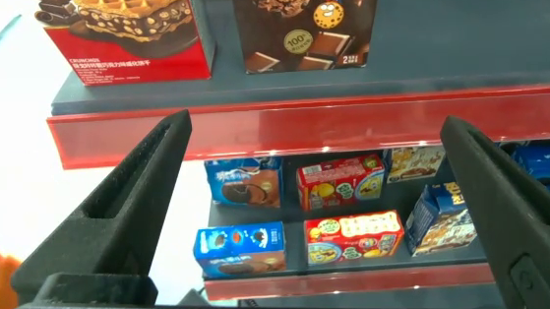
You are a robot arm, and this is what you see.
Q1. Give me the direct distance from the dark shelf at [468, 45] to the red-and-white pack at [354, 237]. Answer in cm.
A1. Straight line: 32.9 centimetres.

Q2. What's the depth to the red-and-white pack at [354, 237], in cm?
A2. About 49.4 centimetres from the camera.

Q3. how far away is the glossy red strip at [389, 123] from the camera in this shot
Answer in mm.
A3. About 234 millimetres.

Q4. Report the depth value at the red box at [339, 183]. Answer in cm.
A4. 54.7 centimetres from the camera.

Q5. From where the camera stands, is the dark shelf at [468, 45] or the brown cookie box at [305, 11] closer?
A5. The brown cookie box is nearer the lens.

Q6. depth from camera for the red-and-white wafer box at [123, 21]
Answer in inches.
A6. 7.9 inches from the camera.

